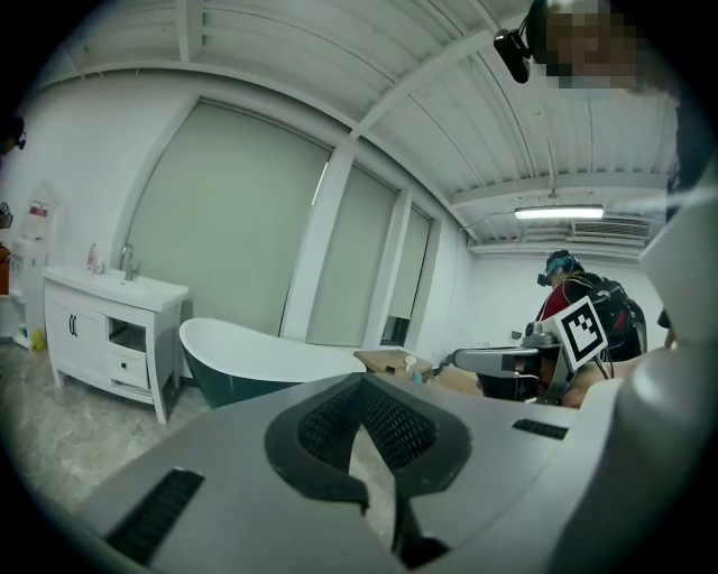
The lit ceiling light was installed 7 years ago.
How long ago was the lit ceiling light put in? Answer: 7 years ago
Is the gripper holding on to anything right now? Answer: No, nothing
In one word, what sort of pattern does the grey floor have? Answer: Marbled
The bathtub seen at (259, 353) and the spot at (403, 187): which one is nearer to the camera? Answer: bathtub seen at (259, 353)
is the spot at (463, 309) behind the spot at (352, 301) depth-wise
Reply YES or NO. Answer: YES.
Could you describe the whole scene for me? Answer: This is a white-walled room with tall windows covered by pale blinds. A white sink cabinet stands to the left, next to a bathtub that is white inside and dark green outside. On the right, people wearing head-mounted gear are near some grey equipment, one of them with a backpack.
